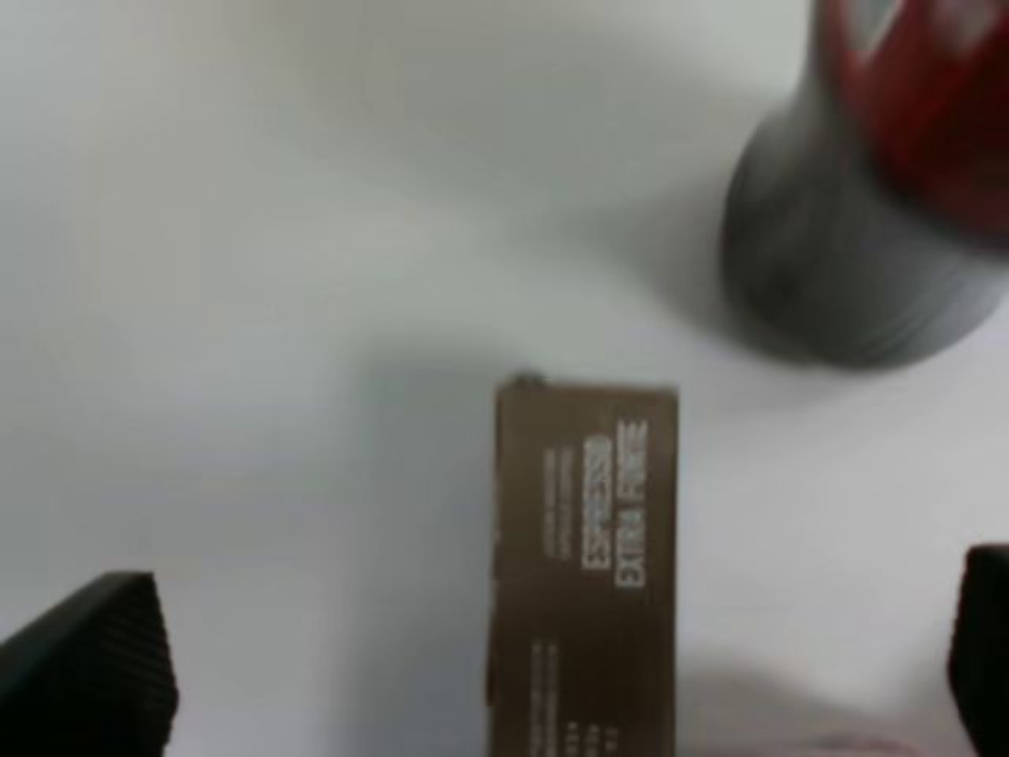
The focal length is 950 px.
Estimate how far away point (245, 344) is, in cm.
22.2
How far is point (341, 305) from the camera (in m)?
0.221
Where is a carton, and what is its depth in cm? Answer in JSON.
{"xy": [584, 559], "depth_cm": 14.9}
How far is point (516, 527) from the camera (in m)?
0.150
